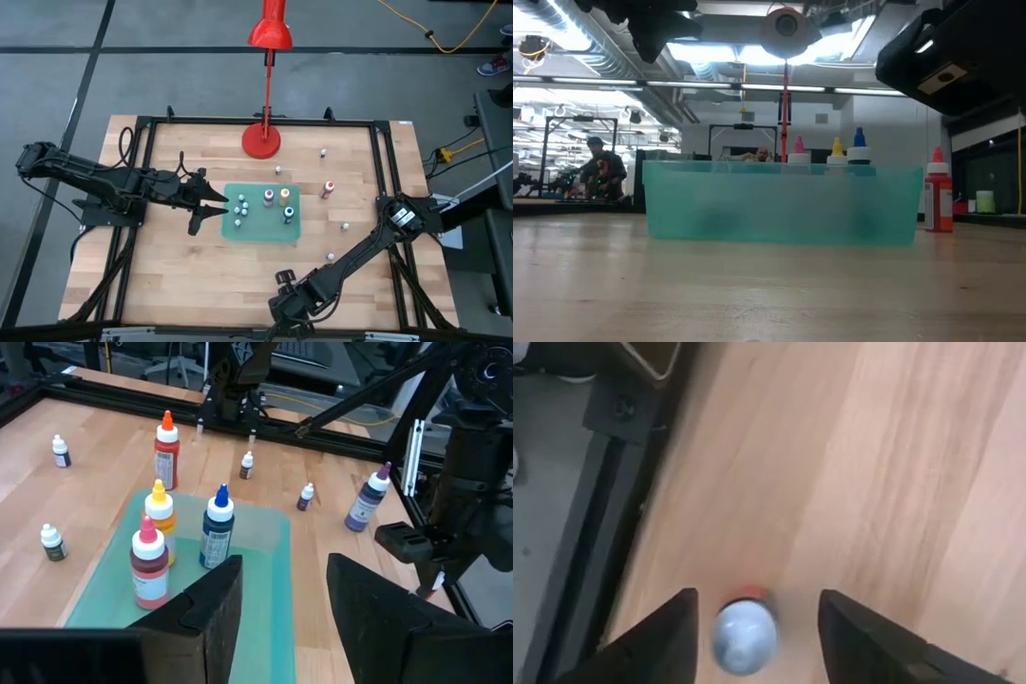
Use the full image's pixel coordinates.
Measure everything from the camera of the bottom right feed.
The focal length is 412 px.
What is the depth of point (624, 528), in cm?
14.1
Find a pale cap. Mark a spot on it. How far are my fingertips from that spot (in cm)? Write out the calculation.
Where the fingertips would meet: at (764, 618), depth ≈ 10.9 cm
Pale cap: at (743, 635), depth ≈ 10.4 cm
Ahead = object depth - fingertip depth = 10.4 - 10.9 = -0.5 cm
Right of the fingertips ≈ -0.6 cm
Down from the fingertips ≈ 0.4 cm
Total distance = sqrt(ahead^2 + right^2 + down^2) = sqrt((-0.5)^2 + (-0.6)^2 + 0.4^2) = 0.9 cm
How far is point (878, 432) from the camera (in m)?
0.13
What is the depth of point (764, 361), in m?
0.13
